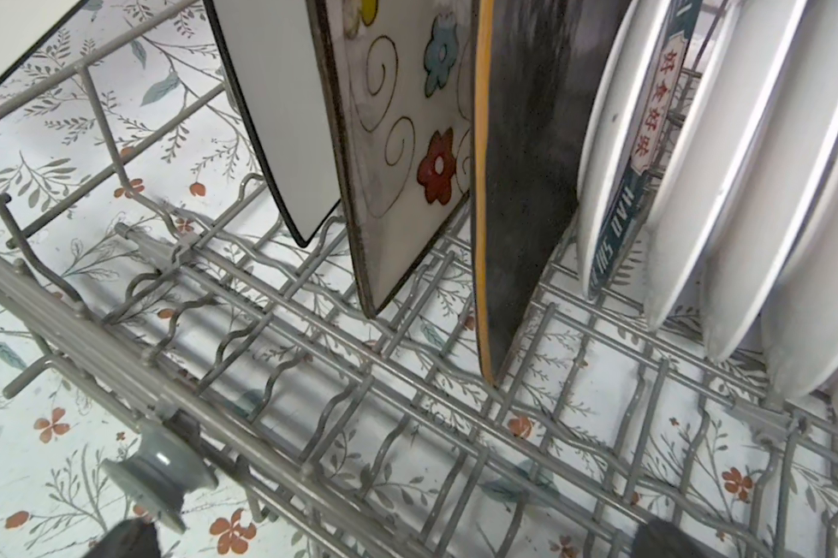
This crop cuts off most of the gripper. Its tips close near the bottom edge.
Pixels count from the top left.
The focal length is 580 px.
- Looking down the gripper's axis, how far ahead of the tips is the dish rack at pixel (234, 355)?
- Approximately 14.9 cm.
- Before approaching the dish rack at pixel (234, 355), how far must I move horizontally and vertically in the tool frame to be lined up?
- Left 7.1 cm, then down 8.1 cm.
